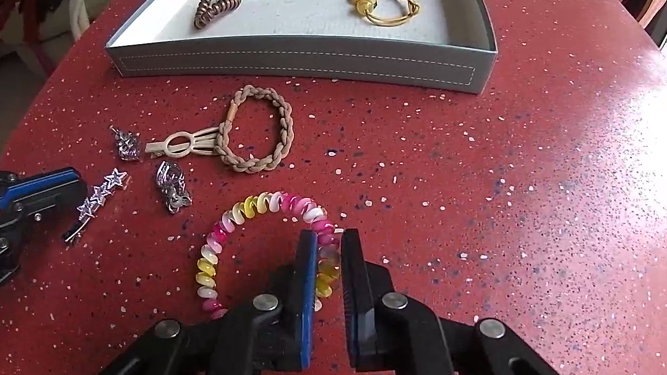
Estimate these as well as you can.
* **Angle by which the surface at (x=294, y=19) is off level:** 1°
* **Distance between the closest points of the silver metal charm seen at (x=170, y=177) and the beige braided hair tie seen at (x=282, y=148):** 2.3 cm
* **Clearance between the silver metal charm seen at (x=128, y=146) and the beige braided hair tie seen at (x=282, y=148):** 5.8 cm
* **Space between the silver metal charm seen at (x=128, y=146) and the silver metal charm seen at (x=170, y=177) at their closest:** 2.3 cm
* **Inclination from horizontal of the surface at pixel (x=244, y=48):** 86°
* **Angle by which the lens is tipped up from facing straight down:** 28°
